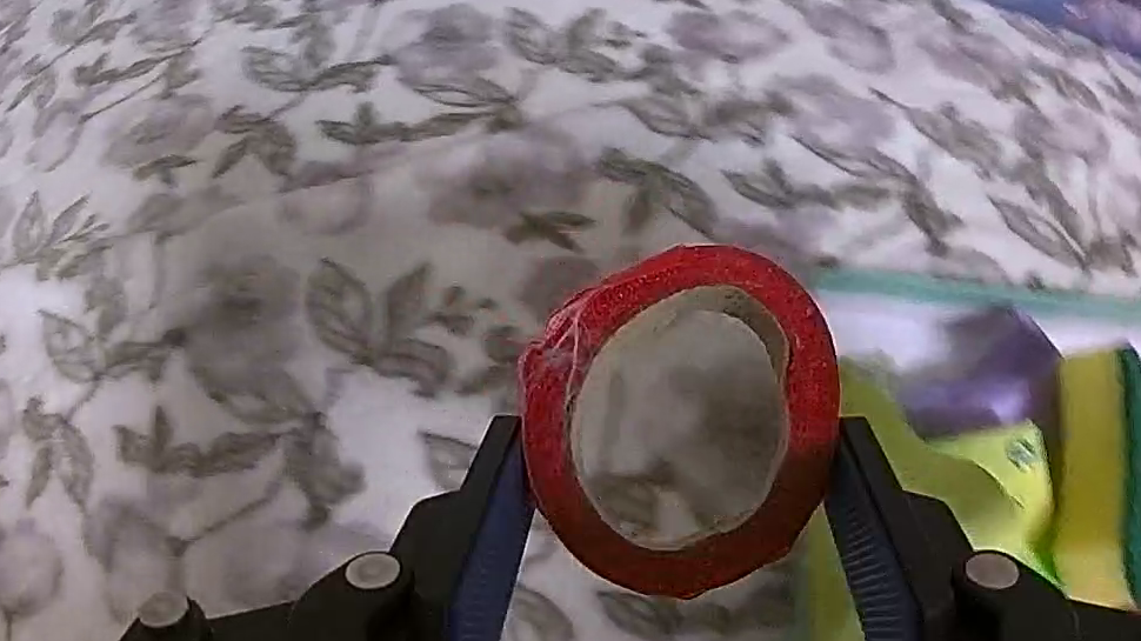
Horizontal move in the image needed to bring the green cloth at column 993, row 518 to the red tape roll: left.
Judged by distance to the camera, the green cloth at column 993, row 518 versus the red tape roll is farther.
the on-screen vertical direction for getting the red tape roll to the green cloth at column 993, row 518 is down
